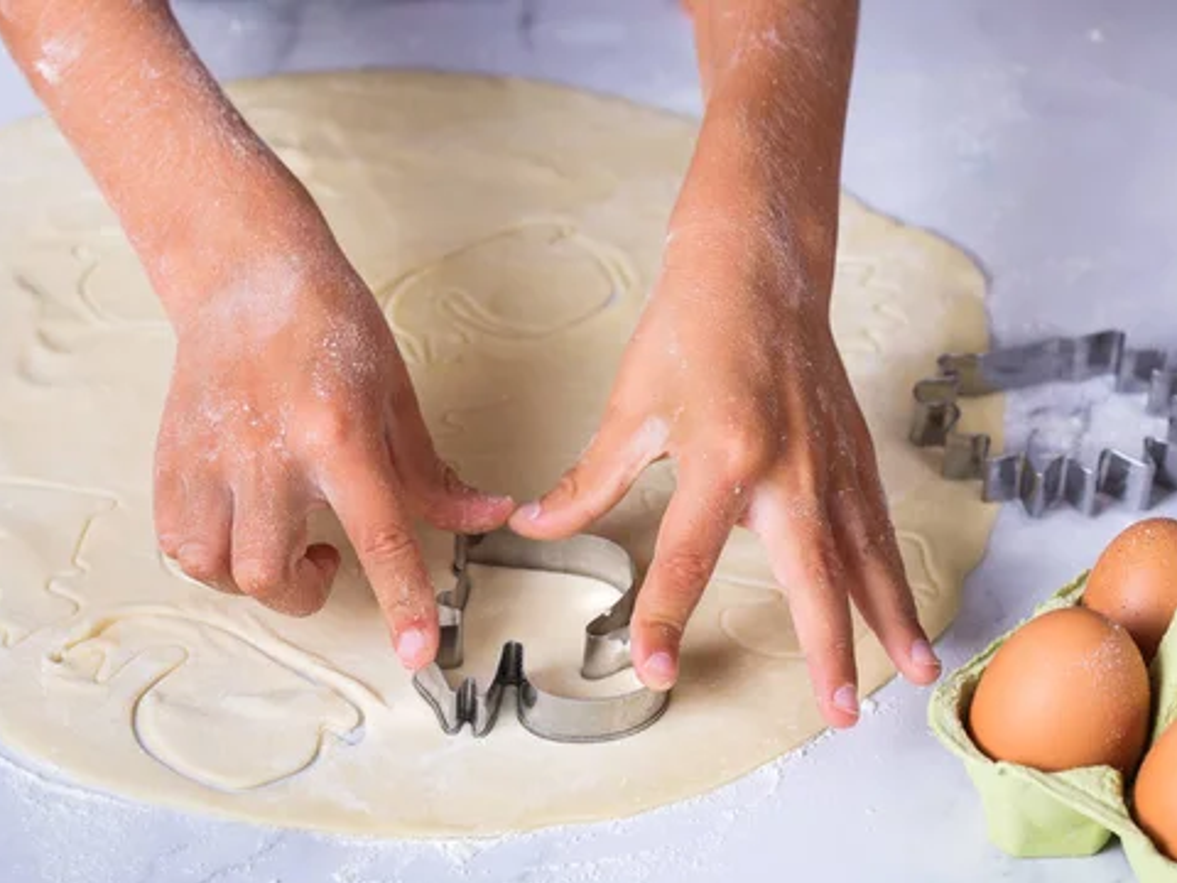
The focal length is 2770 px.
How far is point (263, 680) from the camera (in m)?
0.747
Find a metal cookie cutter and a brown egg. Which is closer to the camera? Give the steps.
Metal cookie cutter: pixel (1062, 469), depth ≈ 81.0 cm
Brown egg: pixel (1065, 695), depth ≈ 65.9 cm
Depths: 65.9 < 81.0
Closer: brown egg
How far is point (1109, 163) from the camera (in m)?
0.982
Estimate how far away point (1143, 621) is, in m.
0.690
